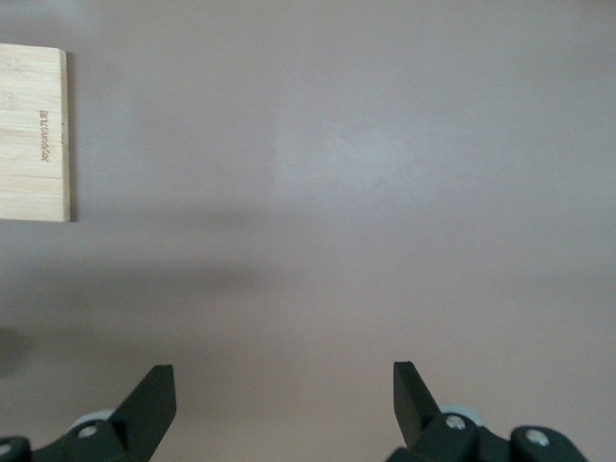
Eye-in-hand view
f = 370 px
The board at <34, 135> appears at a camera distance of 513 millimeters.
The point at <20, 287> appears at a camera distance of 557 millimeters.
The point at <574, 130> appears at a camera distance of 559 millimeters.
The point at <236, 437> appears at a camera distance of 605 millimeters.
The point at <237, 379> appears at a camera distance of 591 millimeters.
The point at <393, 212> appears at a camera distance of 565 millimeters.
